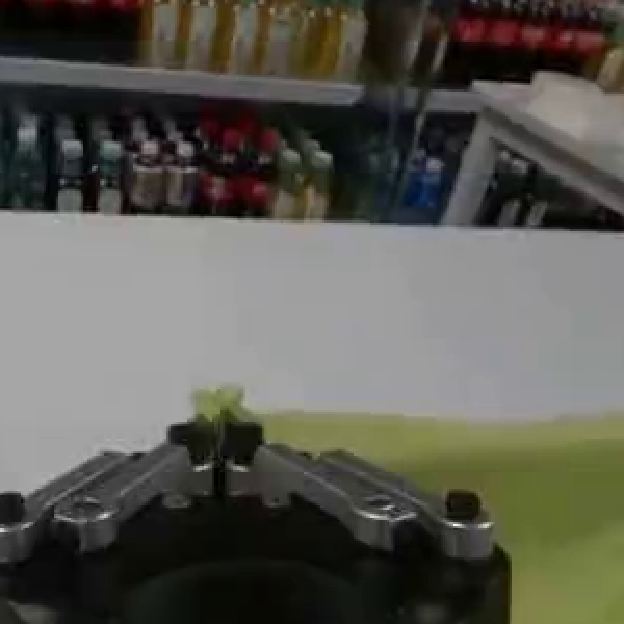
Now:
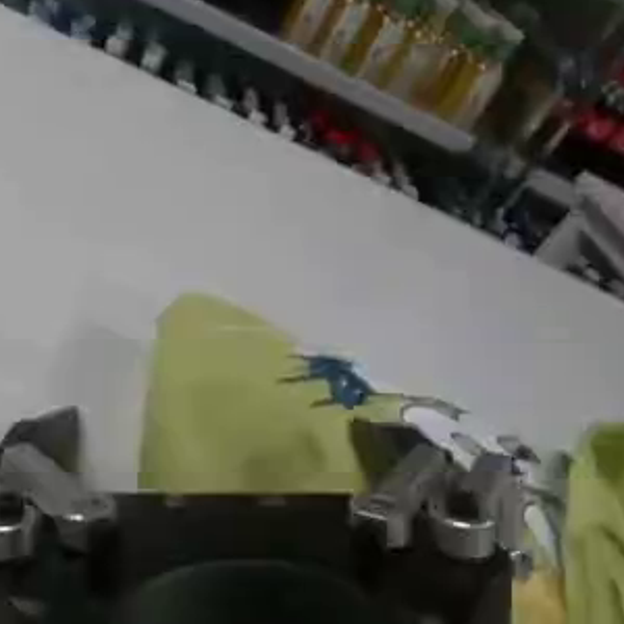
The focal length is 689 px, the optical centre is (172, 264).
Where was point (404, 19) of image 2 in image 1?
[253, 1]
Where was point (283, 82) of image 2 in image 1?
[162, 103]
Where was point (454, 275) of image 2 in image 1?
[379, 298]
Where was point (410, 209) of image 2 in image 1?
[316, 235]
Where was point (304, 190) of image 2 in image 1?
[201, 275]
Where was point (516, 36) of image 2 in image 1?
out of view
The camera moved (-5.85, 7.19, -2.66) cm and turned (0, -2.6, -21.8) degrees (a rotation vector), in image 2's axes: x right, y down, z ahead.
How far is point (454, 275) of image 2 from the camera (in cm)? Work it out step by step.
Match in image 1: (379, 298)
Lens distortion: small
With the camera's turn undone = (379, 298) rotated by (0, 2.6, 21.8) degrees = (385, 380)
Parallax in y = 380 - 275 = 105 px
Pixels from centre = 380 - 264 = 116 px
Depth = (focal length * move down - pixels from centre * move ahead) / parallax = (689 * 7.19 - 116 * (-2.66)) / 105 = (4953.91 - (-308.56)) / 105 = 5262.47 / 105 = 50.1 cm
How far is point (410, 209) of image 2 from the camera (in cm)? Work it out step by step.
Match in image 1: (316, 235)
Lens distortion: small
With the camera's turn undone = (316, 235) rotated by (0, 2.6, 21.8) degrees = (349, 297)
Parallax in y = 297 - 209 = 88 px
Pixels from centre = 297 - 264 = 33 px
Depth = (focal length * move down - pixels from centre * move ahead) / parallax = (689 * 7.19 - 33 * (-2.66)) / 88 = (4953.91 - (-87.78)) / 88 = 5041.69 / 88 = 57.3 cm
